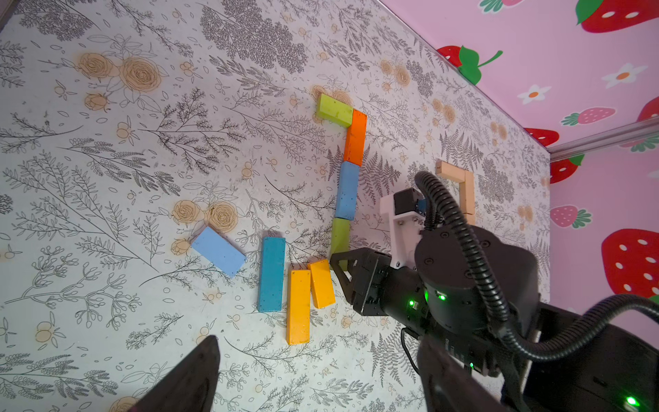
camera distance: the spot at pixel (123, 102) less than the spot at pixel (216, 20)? yes
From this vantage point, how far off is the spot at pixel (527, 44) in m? The distance from the camera to the spot at pixel (527, 44) is 0.479 m.
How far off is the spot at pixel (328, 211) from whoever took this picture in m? Along the camera's viewing axis, the spot at pixel (328, 211) is 0.359 m out.
